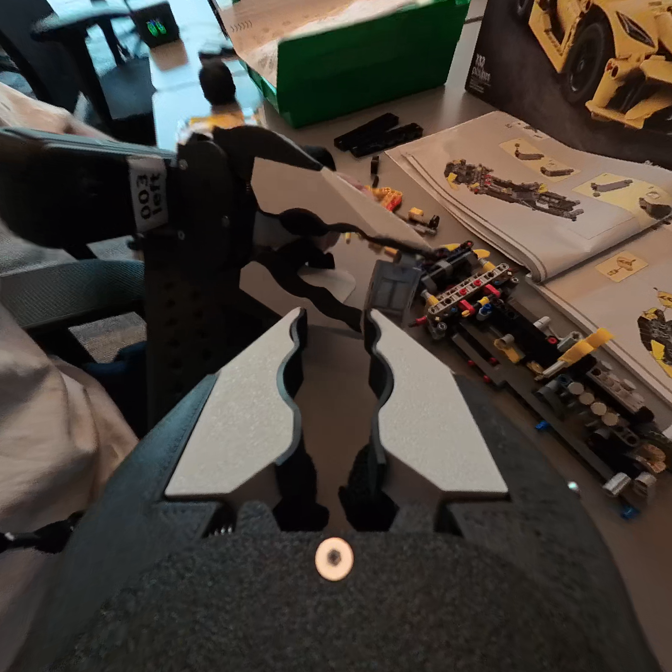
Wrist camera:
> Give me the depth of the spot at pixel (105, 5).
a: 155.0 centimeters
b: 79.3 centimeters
b: 79.3 centimeters
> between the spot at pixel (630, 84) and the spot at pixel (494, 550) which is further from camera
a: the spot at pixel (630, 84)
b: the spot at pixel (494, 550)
a: the spot at pixel (630, 84)
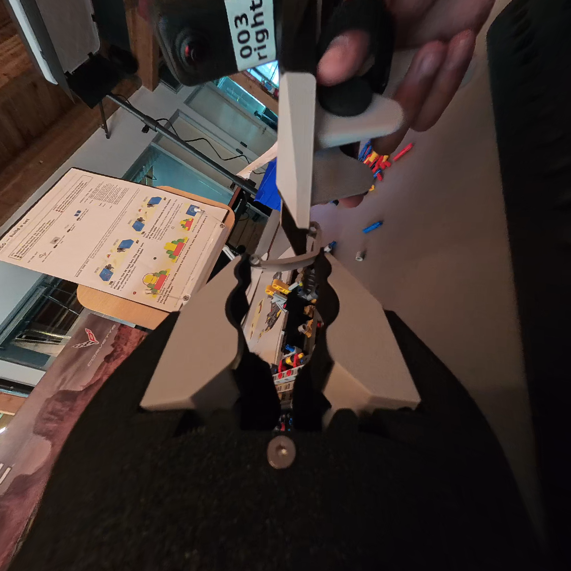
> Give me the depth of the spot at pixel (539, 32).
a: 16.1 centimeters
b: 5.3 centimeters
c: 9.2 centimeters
a: 16.1 centimeters
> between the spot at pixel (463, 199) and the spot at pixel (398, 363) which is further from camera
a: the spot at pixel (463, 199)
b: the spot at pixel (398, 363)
a: the spot at pixel (463, 199)
